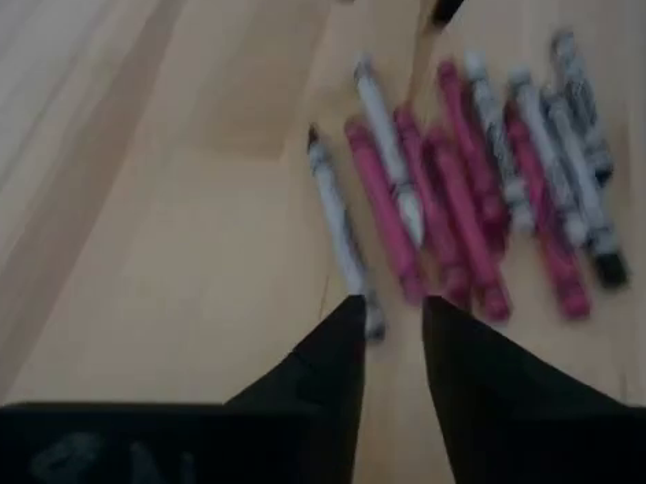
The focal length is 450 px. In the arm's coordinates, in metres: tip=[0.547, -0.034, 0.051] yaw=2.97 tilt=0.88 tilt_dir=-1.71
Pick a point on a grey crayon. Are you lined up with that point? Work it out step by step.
Grey crayon: at (336, 215)
Spot straight below the gripper: (394, 363)
Error right in the image ≈ -0.019 m
Error up in the image ≈ 0.053 m
Image right, in the arm's axes = (cos(yaw), sin(yaw)) = (cos(2.97), sin(2.97)) = (-0.985, 0.171)
Image up, in the arm's axes = (-sin(yaw), cos(yaw)) = (-0.171, -0.985)
Move = error right · image right + error up · image up = -0.019 · (-0.985, 0.171) + 0.053 · (-0.171, -0.985) = (0.010, -0.055) m
Goal = tip + move = (0.547, -0.034) + (0.010, -0.055) = (0.557, -0.089) m
Length of the move = √(0.010² + (-0.055)²) = 0.056 m
Lined up (within 0.02 m)? 0.056 ≥ 0.02, so no
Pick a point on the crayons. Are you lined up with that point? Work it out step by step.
Crayons: at (477, 196)
Spot straight below the gripper: (394, 363)
Error right in the image ≈ 0.033 m
Error up in the image ≈ 0.059 m
Image right, in the arm's axes = (cos(yaw), sin(yaw)) = (cos(2.97), sin(2.97)) = (-0.985, 0.171)
Image up, in the arm's axes = (-sin(yaw), cos(yaw)) = (-0.171, -0.985)
Move = error right · image right + error up · image up = 0.033 · (-0.985, 0.171) + 0.059 · (-0.171, -0.985) = (-0.043, -0.052) m
Goal = tip + move = (0.547, -0.034) + (-0.043, -0.052) = (0.504, -0.086) m
Length of the move = √((-0.043)² + (-0.052)²) = 0.067 m
Lined up (within 0.02 m)? 0.067 ≥ 0.02, so no
